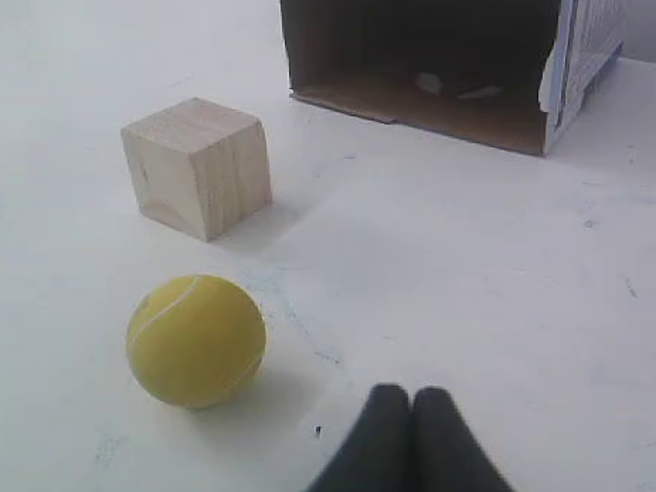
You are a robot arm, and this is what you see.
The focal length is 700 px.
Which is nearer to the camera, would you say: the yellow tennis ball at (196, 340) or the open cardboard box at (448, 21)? the yellow tennis ball
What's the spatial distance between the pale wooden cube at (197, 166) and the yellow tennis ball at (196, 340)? 14.8 cm
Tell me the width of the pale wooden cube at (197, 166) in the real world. 8.7 cm
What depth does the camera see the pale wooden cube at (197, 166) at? 41.6 cm
